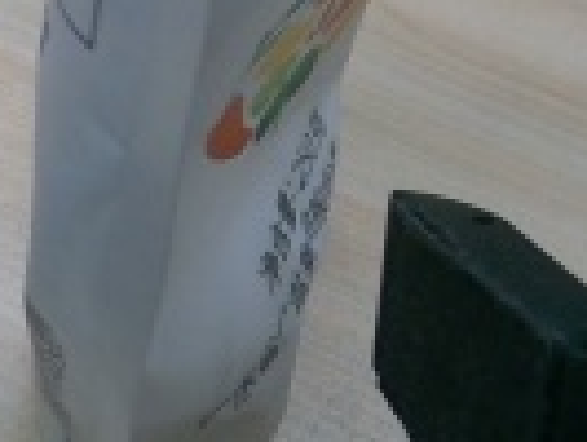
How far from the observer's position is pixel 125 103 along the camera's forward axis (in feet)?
0.261

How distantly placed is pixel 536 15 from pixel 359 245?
3.13 inches

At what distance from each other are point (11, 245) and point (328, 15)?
3.92 inches

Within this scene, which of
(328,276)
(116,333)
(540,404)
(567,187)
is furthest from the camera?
(567,187)

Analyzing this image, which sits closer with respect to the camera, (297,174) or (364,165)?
(297,174)

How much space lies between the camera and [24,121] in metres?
0.173

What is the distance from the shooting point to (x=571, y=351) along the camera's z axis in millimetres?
75

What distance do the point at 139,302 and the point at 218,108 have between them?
0.077 ft

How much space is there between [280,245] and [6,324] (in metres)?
0.074

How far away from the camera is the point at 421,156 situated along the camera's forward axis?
18.9cm

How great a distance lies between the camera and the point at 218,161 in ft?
0.258

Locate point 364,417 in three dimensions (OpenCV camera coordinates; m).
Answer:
(0.010, 0.030, 0.154)

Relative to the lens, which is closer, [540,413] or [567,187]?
[540,413]

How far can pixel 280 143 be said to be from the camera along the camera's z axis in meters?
0.079

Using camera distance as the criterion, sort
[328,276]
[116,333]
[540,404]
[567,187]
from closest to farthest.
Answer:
1. [540,404]
2. [116,333]
3. [328,276]
4. [567,187]

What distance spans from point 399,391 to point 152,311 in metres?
0.026

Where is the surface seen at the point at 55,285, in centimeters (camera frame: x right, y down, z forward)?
(-2.5, 0.7, 9.8)

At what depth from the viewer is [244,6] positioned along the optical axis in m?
0.076

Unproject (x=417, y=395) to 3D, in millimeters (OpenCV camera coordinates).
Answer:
(11, 17, 96)

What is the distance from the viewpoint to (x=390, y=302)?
0.101 meters

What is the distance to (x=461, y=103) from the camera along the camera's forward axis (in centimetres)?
20.1
